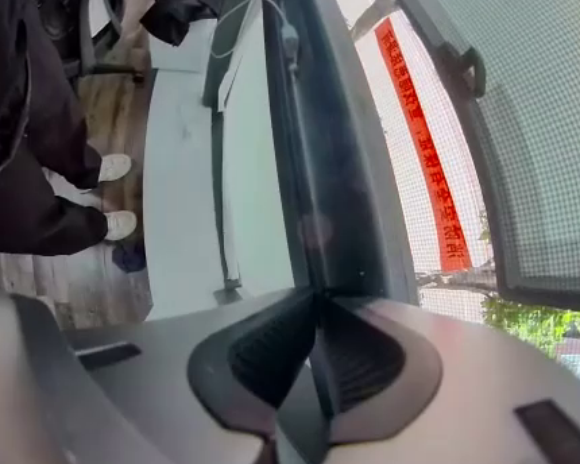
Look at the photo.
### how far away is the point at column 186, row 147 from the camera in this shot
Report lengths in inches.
33.6 in.

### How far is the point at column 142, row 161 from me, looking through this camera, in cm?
82.7 cm.

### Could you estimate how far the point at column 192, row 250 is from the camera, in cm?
86.7 cm.

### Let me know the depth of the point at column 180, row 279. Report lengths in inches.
33.2 in.

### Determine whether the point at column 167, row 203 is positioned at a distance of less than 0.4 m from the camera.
No.

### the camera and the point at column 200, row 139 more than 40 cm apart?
Yes.

